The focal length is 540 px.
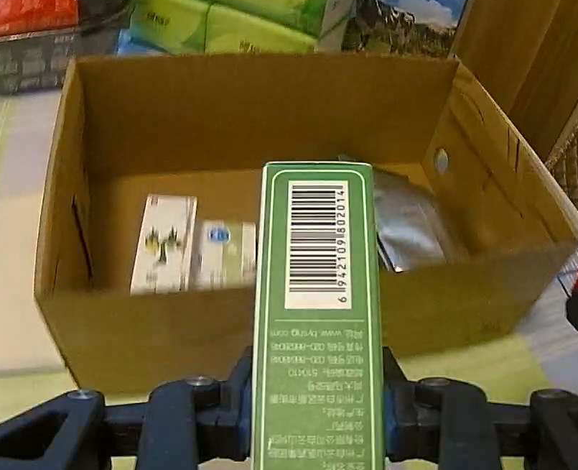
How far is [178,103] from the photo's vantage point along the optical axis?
42.6 centimetres

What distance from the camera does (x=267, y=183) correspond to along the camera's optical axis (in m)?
0.14

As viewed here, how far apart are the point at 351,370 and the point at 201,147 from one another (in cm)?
37.8

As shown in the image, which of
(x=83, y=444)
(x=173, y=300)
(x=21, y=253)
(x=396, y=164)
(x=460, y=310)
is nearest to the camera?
(x=83, y=444)

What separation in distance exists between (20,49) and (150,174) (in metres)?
0.20

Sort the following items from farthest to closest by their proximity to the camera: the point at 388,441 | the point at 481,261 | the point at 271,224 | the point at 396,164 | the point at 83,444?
the point at 396,164, the point at 481,261, the point at 271,224, the point at 388,441, the point at 83,444

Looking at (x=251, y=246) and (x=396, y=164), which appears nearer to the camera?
(x=251, y=246)

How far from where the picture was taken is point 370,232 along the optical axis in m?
0.13

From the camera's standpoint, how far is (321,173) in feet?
0.47

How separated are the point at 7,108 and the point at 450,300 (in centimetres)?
48.6

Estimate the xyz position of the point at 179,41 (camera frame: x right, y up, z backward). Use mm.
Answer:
(-131, 226, -595)

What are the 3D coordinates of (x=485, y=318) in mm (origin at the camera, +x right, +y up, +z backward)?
(142, -61, -370)

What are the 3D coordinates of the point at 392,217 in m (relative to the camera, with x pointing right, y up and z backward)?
(0.083, 0.014, -0.427)

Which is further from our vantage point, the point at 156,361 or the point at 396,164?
the point at 396,164

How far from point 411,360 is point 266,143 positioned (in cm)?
22.8

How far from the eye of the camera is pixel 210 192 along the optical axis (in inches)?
18.86

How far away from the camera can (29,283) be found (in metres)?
0.40

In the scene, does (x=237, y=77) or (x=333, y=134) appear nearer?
(x=237, y=77)

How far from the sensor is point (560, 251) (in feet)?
1.05

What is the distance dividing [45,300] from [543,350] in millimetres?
385

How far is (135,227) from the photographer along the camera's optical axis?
443mm

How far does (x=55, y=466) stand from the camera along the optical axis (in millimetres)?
69

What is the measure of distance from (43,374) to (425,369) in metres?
0.28
